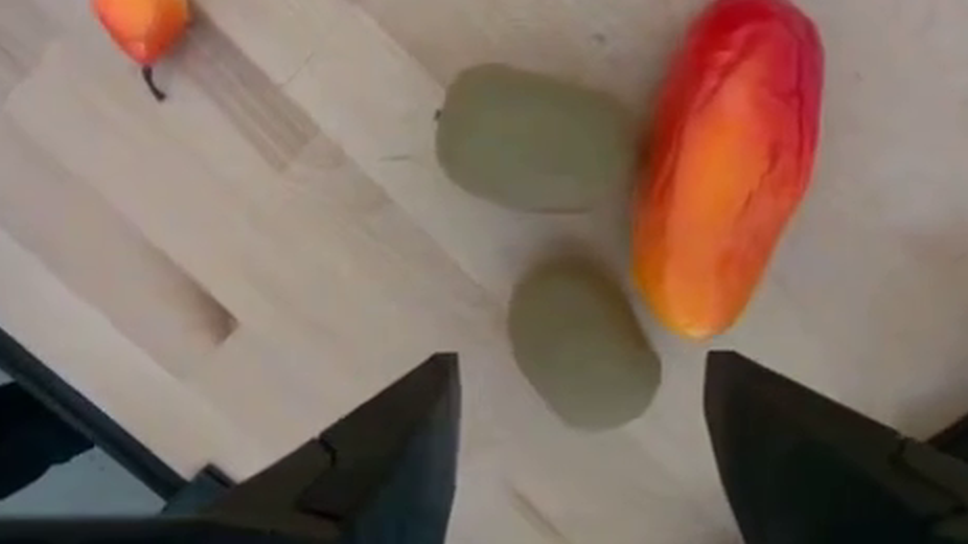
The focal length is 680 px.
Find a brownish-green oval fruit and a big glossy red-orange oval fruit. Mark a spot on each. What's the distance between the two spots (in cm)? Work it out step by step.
Brownish-green oval fruit: pixel (538, 134), depth ≈ 23.6 cm
Big glossy red-orange oval fruit: pixel (732, 141), depth ≈ 23.8 cm
Difference across the image ≈ 6.9 cm
Depth difference = 23.8 − 23.6 = 0.2 cm
Straight-line distance = √(difference across the image² + depth difference²) = √(6.9² + 0.2²) = 6.9 cm
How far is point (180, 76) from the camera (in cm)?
27.1
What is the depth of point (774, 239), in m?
0.258
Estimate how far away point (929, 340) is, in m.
0.310
